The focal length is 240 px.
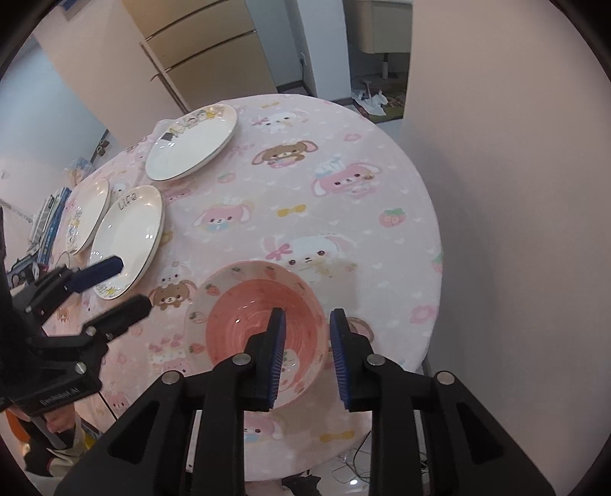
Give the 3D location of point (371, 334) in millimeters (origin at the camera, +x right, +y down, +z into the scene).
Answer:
(67, 78, 215)

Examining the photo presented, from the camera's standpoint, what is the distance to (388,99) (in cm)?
134.6

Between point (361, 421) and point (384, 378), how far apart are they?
0.176 metres

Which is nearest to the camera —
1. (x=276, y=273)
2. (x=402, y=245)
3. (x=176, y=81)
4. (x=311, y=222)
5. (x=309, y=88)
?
(x=276, y=273)

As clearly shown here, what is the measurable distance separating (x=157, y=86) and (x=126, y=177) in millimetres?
1306

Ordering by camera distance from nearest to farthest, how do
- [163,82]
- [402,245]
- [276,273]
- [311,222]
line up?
1. [276,273]
2. [402,245]
3. [311,222]
4. [163,82]

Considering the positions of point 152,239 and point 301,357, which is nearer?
point 301,357

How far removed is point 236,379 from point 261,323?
0.156 metres

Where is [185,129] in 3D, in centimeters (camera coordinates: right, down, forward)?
(-25.1, -26.7, 40.0)

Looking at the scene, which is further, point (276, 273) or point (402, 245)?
point (402, 245)

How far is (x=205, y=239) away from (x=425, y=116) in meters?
0.457

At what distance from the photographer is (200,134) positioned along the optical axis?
1.284 feet

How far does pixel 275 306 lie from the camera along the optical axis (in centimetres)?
21.6

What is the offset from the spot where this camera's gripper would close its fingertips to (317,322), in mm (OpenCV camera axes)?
(9, 15, 44)

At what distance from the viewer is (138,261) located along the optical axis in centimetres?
30.4

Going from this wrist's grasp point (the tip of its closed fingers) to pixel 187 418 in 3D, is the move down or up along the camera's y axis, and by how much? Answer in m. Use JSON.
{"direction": "down", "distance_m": 0.016}

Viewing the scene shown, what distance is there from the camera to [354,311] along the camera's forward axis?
0.227 m

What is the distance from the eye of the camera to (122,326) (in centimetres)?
10.5

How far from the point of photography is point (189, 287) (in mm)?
272

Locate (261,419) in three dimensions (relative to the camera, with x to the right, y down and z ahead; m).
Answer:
(-0.046, 0.176, 0.202)

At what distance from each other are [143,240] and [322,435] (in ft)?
1.230

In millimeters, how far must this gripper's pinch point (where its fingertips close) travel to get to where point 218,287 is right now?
103

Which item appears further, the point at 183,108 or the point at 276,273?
the point at 183,108

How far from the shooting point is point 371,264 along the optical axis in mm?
242

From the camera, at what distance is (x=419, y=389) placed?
0.203ft

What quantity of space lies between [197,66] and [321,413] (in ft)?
4.687

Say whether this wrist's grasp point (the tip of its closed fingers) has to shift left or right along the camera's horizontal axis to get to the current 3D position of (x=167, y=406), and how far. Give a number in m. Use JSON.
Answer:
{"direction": "left", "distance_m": 0.042}
